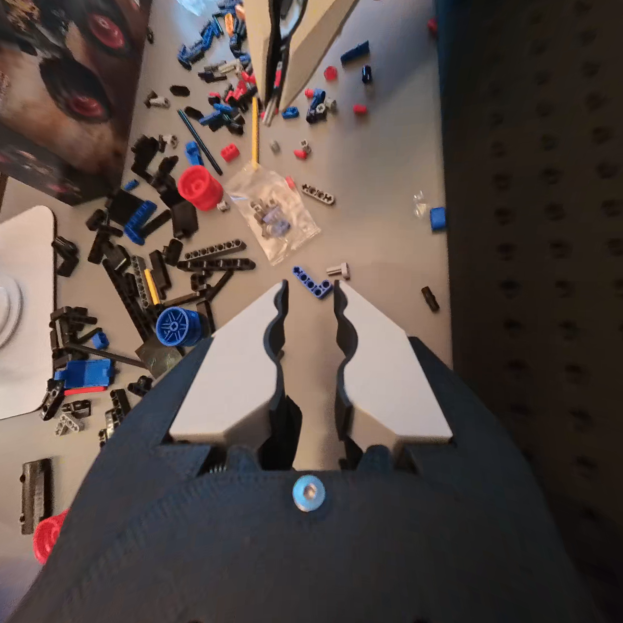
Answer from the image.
**Question:** Work out how far the spot at x=430, y=25 is from the camera's viewpoint. A rough figure will do.
**Answer:** Estimated at 8 inches.

**Question:** Of the spot at x=350, y=270 and the spot at x=127, y=101, which sits deeper in the scene?
**Answer:** The spot at x=127, y=101, it's more distant.

**Question:** Is the spot at x=360, y=230 nearer the camera than the spot at x=344, y=510 is?
**Answer:** Nope

**Question:** If I'm looking through this camera, how far away is the spot at x=125, y=35? A rough figure will do.
**Answer:** That's 11 inches.

**Question:** Is the separation between the spot at x=590, y=99 and the camera under 10 inches?
**Answer:** Yep

**Question:** Could you tell me how far apart the spot at x=125, y=35 and the spot at x=344, y=510 really are? A rough figure will do.
**Answer:** Around 17 inches, point to point.

